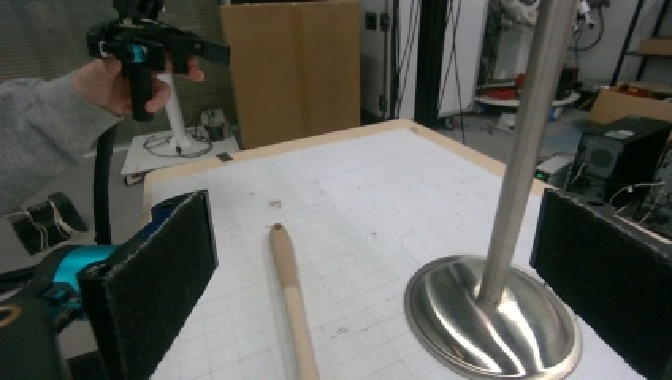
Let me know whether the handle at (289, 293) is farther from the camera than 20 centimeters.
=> yes
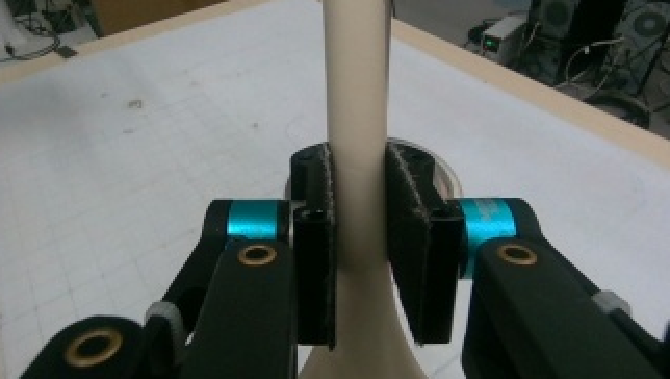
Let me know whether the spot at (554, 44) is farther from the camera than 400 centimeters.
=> no
